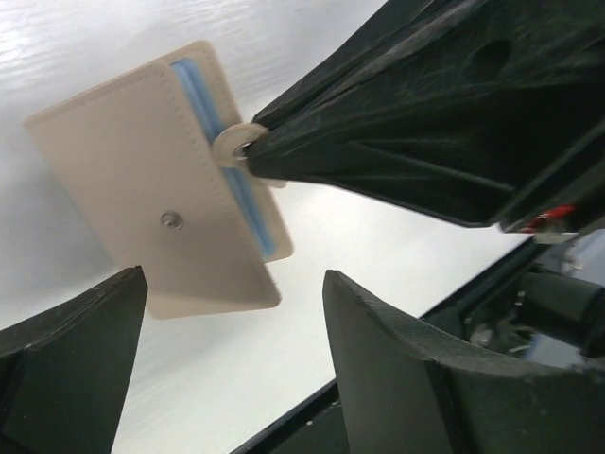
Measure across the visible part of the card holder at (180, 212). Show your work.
Physical size ≈ 9.9 cm
Edge pixels: (115, 79), (220, 311)
Apparent size = √((220 - 115)² + (311 - 79)²) = 255 px
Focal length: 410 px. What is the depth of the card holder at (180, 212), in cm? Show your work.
Distance from the camera = focal length × physical size / apparent size = 410 × 9.9 / 255 = 15.9 cm
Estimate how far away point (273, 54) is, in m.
0.215
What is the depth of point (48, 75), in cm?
16.5
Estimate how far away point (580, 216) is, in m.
0.109
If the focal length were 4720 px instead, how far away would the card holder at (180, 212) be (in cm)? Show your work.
Distance from the camera = focal length × physical size / apparent size = 4720 × 9.9 / 255 = 183.2 cm
